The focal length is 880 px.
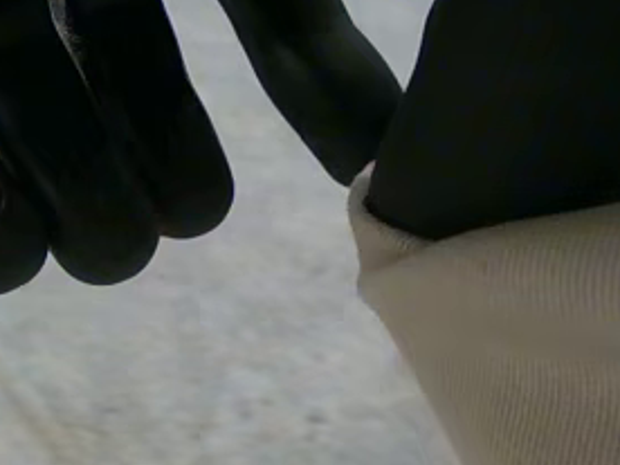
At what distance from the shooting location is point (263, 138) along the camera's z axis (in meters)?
0.962

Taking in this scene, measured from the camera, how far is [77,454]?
715 millimetres

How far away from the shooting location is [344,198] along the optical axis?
3.062ft

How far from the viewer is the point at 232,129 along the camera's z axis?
3.161 feet

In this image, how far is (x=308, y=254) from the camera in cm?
88.3

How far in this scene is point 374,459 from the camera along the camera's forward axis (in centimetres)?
76.5

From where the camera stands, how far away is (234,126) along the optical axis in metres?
0.964
